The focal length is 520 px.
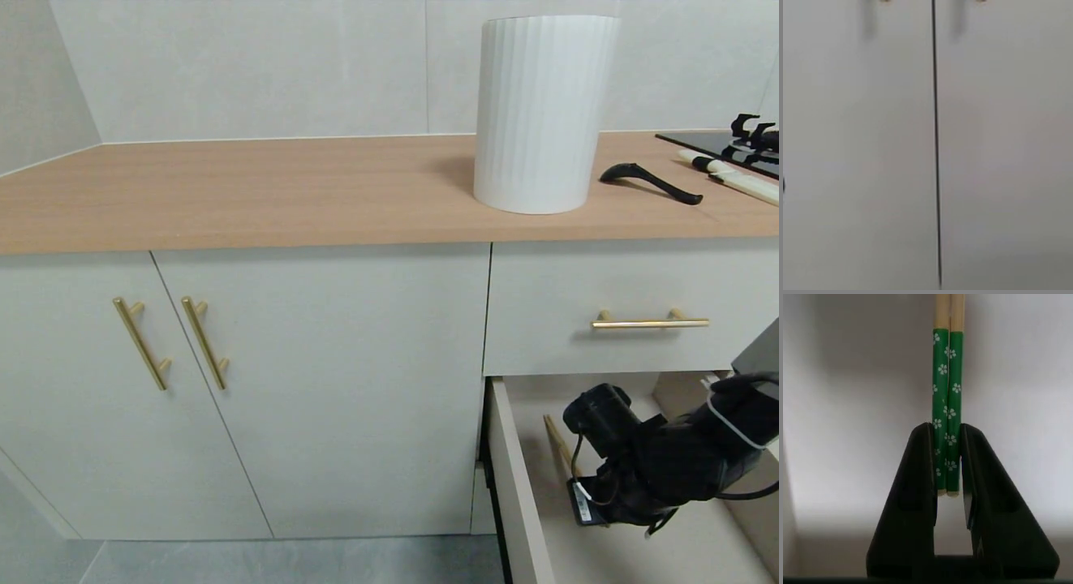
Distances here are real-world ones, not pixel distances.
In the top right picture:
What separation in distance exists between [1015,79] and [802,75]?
0.196 m

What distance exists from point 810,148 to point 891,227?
0.143 m

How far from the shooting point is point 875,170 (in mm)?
557

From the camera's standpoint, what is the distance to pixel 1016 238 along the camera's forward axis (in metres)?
0.630

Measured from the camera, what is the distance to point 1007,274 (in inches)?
26.57

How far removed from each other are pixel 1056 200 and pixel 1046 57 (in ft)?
0.611

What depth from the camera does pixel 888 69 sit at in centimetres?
48.2

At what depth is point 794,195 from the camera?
1.902ft

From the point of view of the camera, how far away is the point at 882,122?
51.8 centimetres

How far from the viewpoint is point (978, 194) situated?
582 millimetres

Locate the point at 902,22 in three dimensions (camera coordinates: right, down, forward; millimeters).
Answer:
(-22, -104, 454)

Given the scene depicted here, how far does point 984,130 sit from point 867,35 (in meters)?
0.150

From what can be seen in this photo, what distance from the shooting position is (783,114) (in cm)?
51.2

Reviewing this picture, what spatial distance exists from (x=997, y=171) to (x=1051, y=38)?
160 mm

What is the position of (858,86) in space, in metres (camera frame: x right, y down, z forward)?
(-0.065, -0.054, 0.492)

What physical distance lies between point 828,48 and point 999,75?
0.513 feet

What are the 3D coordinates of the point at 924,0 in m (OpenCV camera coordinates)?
(-0.003, -0.119, 0.441)

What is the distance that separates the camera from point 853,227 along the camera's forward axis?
2.007ft
